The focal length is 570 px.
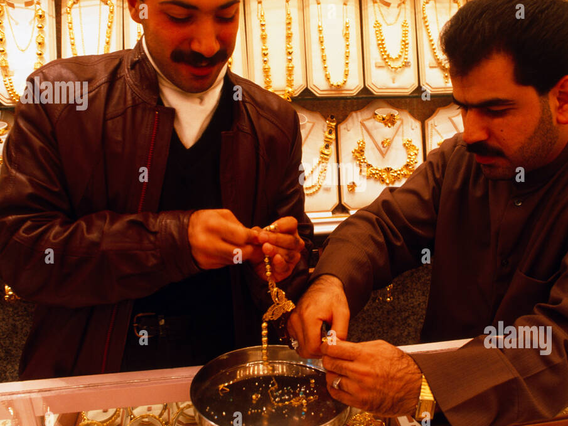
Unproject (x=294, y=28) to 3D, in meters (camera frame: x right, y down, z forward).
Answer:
(0.05, -0.84, 2.59)

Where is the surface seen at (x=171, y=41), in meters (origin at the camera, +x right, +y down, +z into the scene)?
(-0.27, -0.42, 1.42)

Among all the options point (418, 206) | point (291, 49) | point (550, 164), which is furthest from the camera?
point (291, 49)

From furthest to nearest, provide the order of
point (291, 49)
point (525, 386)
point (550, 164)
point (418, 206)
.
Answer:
point (291, 49) → point (418, 206) → point (550, 164) → point (525, 386)

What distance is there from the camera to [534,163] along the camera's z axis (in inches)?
55.6

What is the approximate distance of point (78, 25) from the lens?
2.46m

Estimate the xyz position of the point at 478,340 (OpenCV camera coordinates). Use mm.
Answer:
(442, 291, 1267)

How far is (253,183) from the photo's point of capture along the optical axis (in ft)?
5.38

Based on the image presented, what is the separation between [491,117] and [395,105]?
1387 mm

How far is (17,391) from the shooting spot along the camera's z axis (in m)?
1.21

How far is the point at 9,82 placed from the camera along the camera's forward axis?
2425mm

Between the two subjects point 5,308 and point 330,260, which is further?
point 5,308

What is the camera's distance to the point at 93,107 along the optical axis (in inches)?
59.8

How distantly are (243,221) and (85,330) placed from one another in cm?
50

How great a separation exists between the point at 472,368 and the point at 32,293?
3.46 ft

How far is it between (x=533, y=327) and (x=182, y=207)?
0.95m

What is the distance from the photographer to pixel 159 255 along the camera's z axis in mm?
1365

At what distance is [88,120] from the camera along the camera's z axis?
151 centimetres

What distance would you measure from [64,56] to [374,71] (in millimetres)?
1334

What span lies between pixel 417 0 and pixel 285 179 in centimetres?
144

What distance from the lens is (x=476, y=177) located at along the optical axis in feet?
5.32

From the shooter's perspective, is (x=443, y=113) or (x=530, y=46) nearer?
(x=530, y=46)
